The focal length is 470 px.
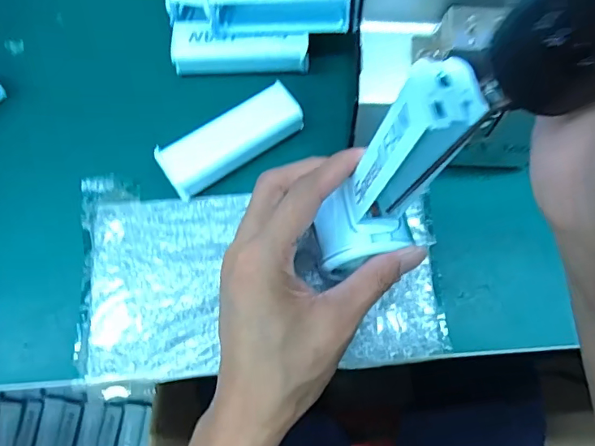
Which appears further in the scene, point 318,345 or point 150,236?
point 150,236

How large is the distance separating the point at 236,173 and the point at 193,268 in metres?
0.076

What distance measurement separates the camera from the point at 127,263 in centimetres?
31.8

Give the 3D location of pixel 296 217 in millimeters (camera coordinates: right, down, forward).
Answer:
(0, -3, 244)

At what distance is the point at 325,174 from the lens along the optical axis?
0.250 m

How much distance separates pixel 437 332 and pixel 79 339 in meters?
0.229

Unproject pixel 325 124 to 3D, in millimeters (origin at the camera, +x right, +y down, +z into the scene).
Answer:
(21, -74, 354)

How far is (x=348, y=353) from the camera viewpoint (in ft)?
0.963

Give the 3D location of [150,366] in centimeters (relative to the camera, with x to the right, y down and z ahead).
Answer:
(-9.2, 9.0, 29.7)

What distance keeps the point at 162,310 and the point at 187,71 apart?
0.183 metres

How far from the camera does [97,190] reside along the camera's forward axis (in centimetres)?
34.3

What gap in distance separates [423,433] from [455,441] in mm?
33

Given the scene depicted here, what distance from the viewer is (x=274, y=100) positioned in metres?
0.333

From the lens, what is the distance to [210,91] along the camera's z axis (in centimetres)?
43.1

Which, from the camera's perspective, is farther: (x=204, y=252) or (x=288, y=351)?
(x=204, y=252)

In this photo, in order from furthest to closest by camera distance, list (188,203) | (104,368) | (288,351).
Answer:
(188,203)
(104,368)
(288,351)

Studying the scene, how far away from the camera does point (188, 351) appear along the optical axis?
29.9 cm

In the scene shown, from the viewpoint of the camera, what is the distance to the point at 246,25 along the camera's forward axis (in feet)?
1.138

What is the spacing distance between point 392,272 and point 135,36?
0.312 meters

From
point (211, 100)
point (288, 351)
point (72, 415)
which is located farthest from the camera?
point (72, 415)

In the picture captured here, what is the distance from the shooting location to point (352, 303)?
0.249m

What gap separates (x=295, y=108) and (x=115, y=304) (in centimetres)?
17.9
